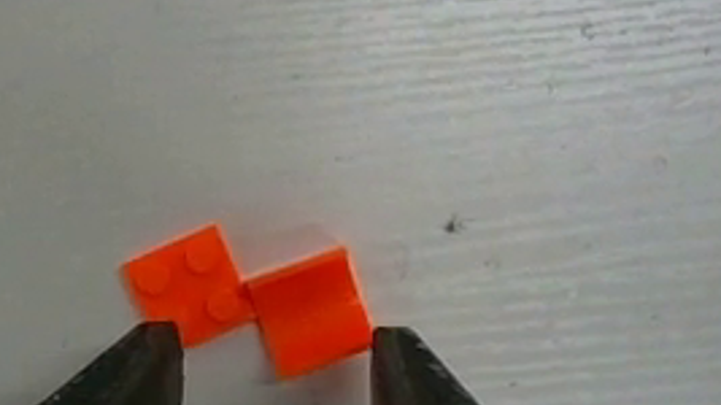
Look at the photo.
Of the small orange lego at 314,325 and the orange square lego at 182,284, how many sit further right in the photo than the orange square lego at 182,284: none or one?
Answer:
One
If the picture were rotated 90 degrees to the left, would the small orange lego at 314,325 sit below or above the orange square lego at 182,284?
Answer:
Above
